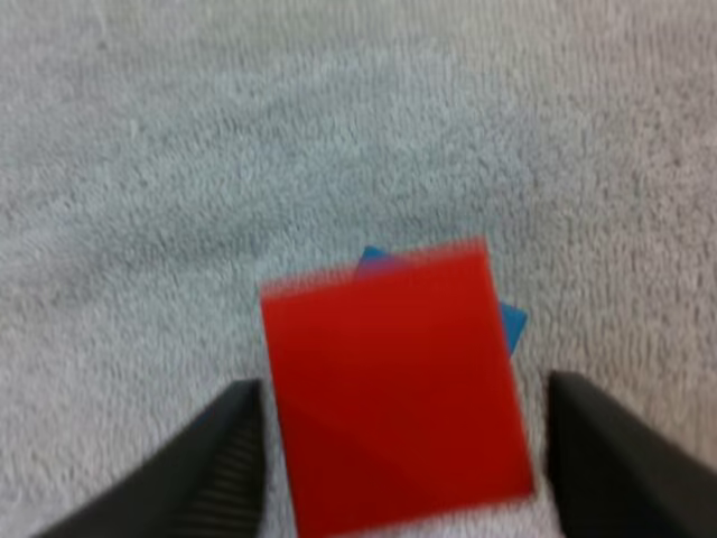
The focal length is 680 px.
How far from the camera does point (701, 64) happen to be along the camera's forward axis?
185 mm

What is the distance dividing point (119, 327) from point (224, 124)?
6.3 centimetres

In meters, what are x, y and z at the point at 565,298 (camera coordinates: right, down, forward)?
(0.053, 0.005, 0.182)

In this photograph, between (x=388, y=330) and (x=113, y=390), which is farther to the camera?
(x=113, y=390)

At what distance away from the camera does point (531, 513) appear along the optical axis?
0.178m

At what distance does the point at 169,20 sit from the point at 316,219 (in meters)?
0.071

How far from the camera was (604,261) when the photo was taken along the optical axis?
18.2 centimetres

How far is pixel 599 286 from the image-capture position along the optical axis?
0.182 metres

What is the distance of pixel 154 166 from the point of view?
7.55 inches

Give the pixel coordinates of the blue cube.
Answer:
(512, 325)

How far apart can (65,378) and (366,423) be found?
114mm

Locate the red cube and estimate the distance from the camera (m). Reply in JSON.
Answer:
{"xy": [392, 382], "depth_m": 0.109}

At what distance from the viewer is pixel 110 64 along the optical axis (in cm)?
19.5

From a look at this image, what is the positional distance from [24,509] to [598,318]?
0.162 meters

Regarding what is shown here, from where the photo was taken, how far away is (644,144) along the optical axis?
0.184 m

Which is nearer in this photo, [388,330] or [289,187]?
[388,330]

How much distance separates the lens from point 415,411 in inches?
4.28

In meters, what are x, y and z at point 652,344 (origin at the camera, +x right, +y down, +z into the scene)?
(0.075, 0.017, 0.180)
